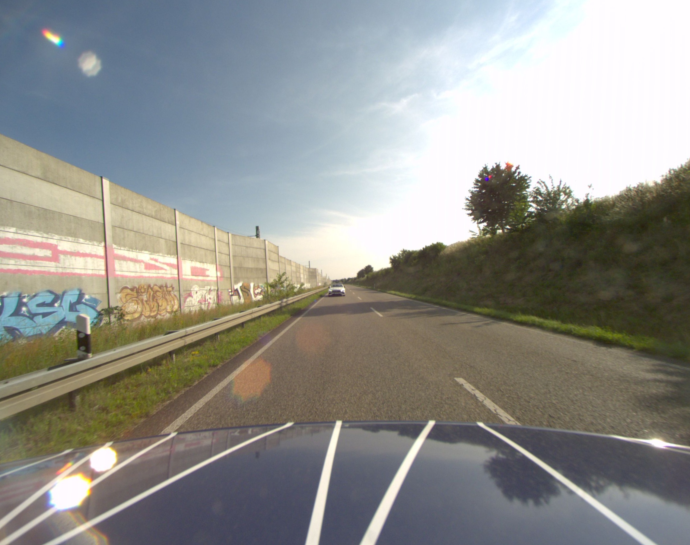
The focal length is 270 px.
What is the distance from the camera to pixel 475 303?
17.1 m

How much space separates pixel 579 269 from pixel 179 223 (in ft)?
72.1

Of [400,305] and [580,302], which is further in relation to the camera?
[400,305]

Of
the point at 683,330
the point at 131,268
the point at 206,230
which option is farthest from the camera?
the point at 206,230

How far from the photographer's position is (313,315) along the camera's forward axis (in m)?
13.7

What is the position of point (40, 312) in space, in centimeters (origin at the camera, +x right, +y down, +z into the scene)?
(-1022, 135, 894)

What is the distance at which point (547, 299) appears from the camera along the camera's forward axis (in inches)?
485

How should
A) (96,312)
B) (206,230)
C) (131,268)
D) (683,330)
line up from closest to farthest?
(683,330) → (96,312) → (131,268) → (206,230)

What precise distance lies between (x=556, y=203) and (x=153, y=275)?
26015 mm

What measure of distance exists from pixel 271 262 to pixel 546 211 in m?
24.9

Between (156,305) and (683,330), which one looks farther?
(156,305)

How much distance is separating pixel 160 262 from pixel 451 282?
22.9 m

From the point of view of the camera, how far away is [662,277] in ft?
31.1

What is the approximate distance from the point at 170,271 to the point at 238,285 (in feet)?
30.1

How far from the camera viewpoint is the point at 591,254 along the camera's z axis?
510 inches

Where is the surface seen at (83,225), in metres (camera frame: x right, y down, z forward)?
(-10.42, -1.87, 10.80)

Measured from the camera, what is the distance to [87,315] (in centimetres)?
1054

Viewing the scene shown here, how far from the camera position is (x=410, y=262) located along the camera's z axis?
4996 cm

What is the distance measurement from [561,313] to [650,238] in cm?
516

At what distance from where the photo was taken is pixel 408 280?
43.1m

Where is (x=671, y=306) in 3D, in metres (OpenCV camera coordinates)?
(9.43, 1.01, 8.13)

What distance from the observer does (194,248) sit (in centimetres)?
1860

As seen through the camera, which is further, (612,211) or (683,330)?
(612,211)
